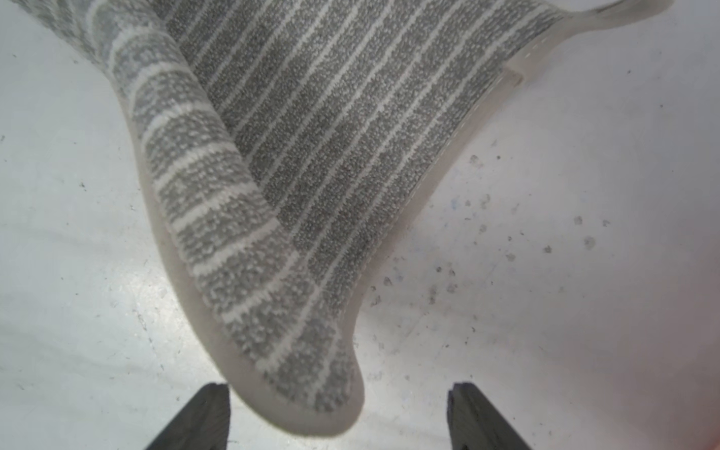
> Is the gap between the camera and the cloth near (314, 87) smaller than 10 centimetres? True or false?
False.
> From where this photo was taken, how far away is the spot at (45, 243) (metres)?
0.155 metres.
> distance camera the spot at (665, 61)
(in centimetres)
15.7 centimetres.
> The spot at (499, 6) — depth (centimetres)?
15.4 centimetres.
